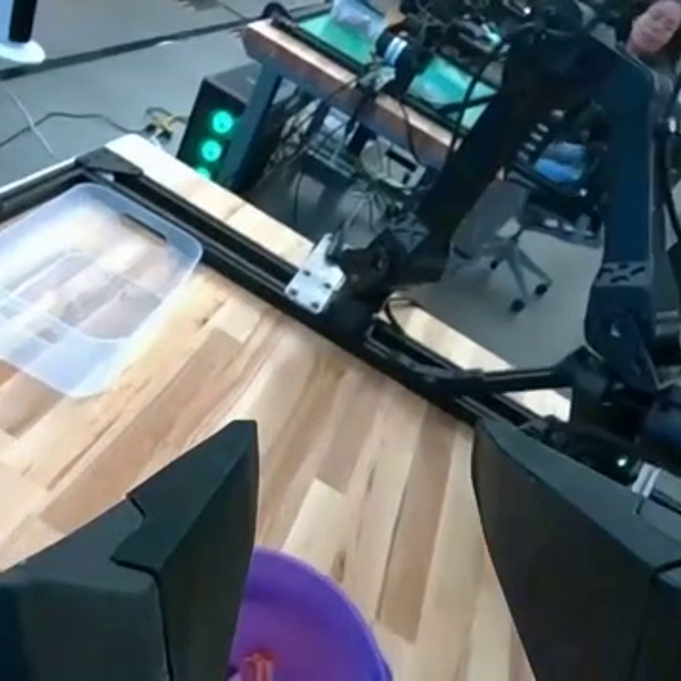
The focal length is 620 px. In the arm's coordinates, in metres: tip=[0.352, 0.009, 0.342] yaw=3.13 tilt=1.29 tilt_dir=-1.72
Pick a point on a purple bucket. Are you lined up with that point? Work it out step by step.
Purple bucket: pixel (297, 640)
Where the gripper would land if lowered straight down: below the image
Error right in the image ≈ 0.107 m
Error up in the image ≈ 0.119 m
Image right, in the arm's axes = (cos(yaw), sin(yaw)) = (cos(3.13), sin(3.13)) = (-1.000, 0.012)
Image up, in the arm's axes = (-sin(yaw), cos(yaw)) = (-0.012, -1.000)
Move = error right · image right + error up · image up = 0.107 · (-1.000, 0.012) + 0.119 · (-0.012, -1.000) = (-0.108, -0.118) m
New position = tip + move = (0.352, 0.009) + (-0.108, -0.118) = (0.244, -0.109) m
Distance to move = √((-0.108)² + (-0.118)²) = 0.160 m
Lined up (within 0.02 m)? 0.160 ≥ 0.02, so no
